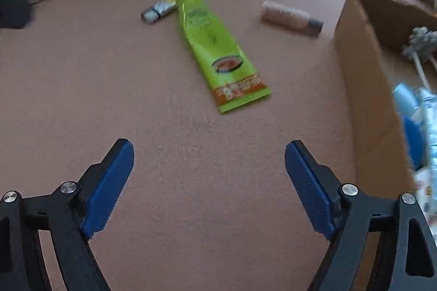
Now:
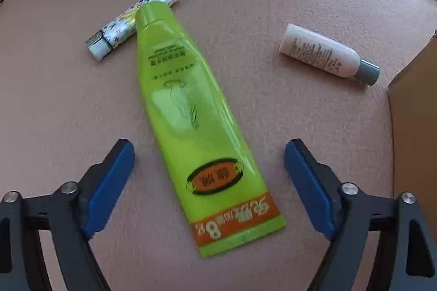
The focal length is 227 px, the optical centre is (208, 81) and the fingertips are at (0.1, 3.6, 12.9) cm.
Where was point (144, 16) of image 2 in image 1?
out of view
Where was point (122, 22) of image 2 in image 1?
[166, 3]
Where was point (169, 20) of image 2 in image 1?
out of view
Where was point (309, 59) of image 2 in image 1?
[278, 18]
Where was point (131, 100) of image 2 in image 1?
[174, 39]
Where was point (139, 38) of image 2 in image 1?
[179, 8]
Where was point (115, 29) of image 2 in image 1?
[161, 6]
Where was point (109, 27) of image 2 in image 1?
[157, 5]
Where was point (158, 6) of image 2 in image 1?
out of view
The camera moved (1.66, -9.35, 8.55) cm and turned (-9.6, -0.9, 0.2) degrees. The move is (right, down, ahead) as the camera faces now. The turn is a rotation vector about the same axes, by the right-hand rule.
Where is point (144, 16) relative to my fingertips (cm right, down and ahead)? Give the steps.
In image 1: out of view, so can't triangulate
Estimated depth ≈ 13.7 cm
Right of the camera ≈ -4.0 cm
Down from the camera ≈ -4.2 cm
Offset = (right, down, depth) - fingertips = (-4.0, -4.2, 13.7) - (0.1, 3.6, 12.9) = (-4.1, -7.8, 0.8) cm
If I closed now, would that point be between the fingertips? no
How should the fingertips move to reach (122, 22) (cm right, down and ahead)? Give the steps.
In image 1: (166, 3)
Lens distortion: small
Without the rotation = (166, 3) rotated by (9.6, 0.9, -0.2) degrees = (166, -42)
Shift in y = -42 - 22 = -64 px
Pixels from centre = -42 - 81 = -123 px
Depth = (focal length × move down - pixels from centre × move ahead) / shift = (227 × (-9.35) - (-123) × 8.55) / (-64) = (-2122.45 - (-1051.65)) / (-64) = -1070.8 / (-64) = 16.7 cm
Right of the camera ≈ -6.8 cm
Down from the camera ≈ -4.7 cm
Offset = (right, down, depth) - fingertips = (-6.8, -4.7, 16.7) - (0.1, 3.6, 12.9) = (-6.9, -8.3, 3.8) cm
If I closed now, would that point be between the fingertips? no
